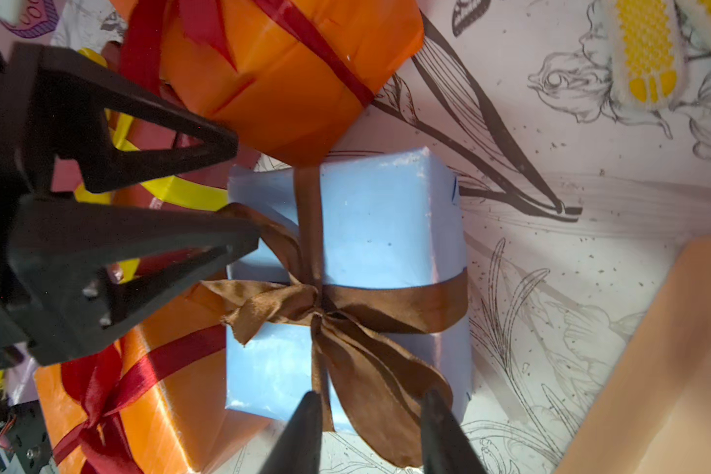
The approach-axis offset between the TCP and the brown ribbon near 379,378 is 3.6 centimeters.
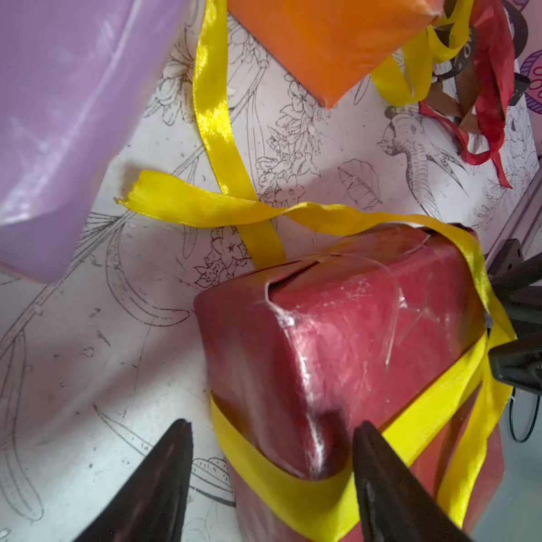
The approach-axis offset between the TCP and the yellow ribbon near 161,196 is 7.3 centimeters.
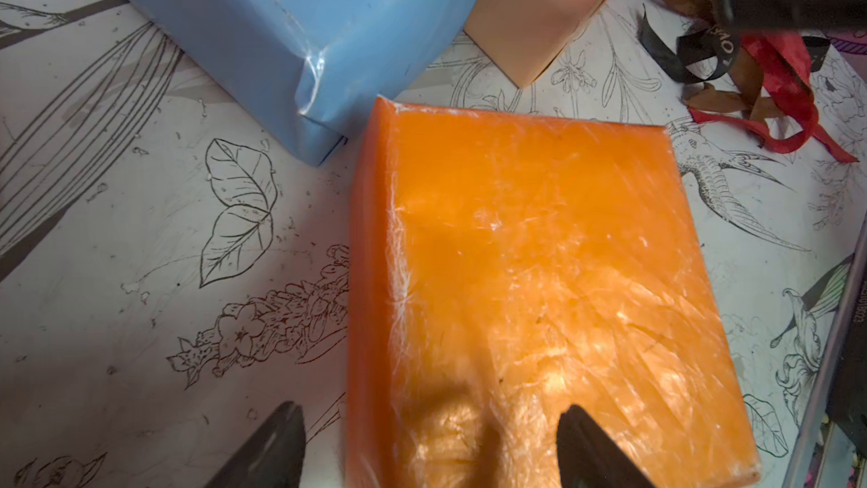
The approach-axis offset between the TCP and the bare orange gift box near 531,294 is 3.7 centimeters.
